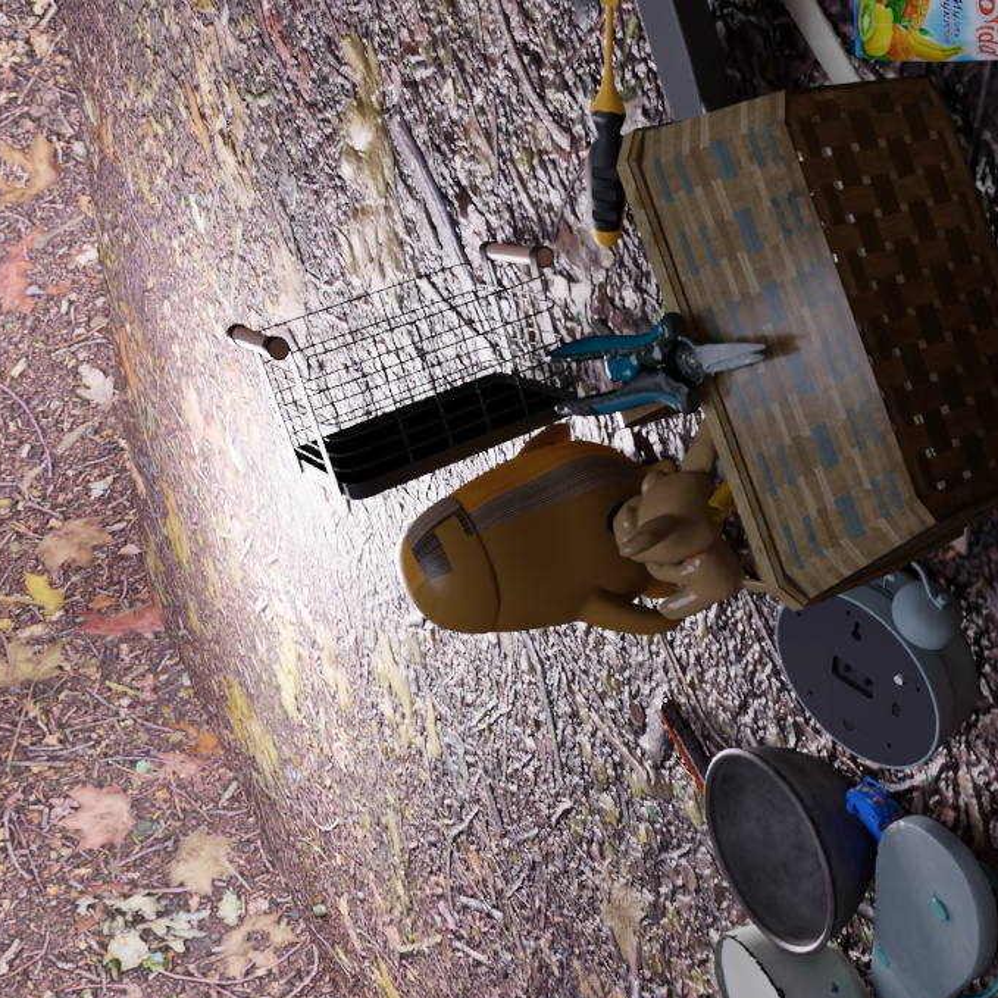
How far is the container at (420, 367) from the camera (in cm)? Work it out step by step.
Opposite edges: (281, 425), (560, 327)
Physical size: about 23.7 cm
Size in pixels = sqrt((560 - 281)^2 + (425 - 327)^2) = 296 px
Focal length: about 1350 px
Distance = focal length * physical size / size in pixels = 1350 * 23.7 / 296 = 108.1 cm
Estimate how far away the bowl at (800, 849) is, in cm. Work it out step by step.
Opposite edges: (789, 748), (789, 951)
Physical size: about 13.8 cm
Size in pixels = 951 - 748 = 203 px
Distance = focal length * physical size / size in pixels = 1350 * 13.8 / 203 = 91.8 cm
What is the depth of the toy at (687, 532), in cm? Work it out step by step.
Opposite edges: (703, 421), (669, 619)
Physical size: about 13.9 cm
Size in pixels = sqrt((703 - 669)^2 + (619 - 421)^2) = 201 px
Distance = focal length * physical size / size in pixels = 1350 * 13.9 / 201 = 93.4 cm
